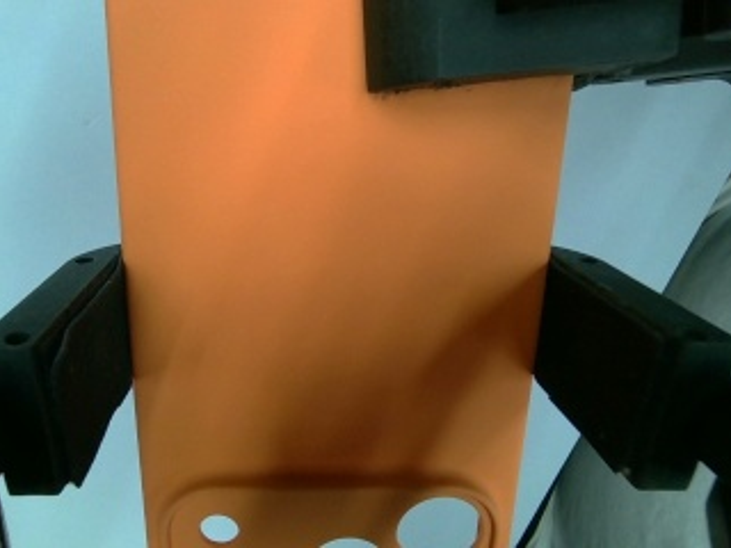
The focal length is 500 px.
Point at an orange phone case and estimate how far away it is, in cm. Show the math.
Location: (336, 211)
Endpoints: (129, 274), (542, 274)
Size in the image = 542 − 129 = 413 px
Real size ≈ 6.8 cm
Depth = focal length × real size / size in the image = 500 × 6.8 / 413 = 8.2 cm
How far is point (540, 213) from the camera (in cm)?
8.0
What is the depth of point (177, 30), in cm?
7.2
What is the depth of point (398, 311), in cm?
8.3
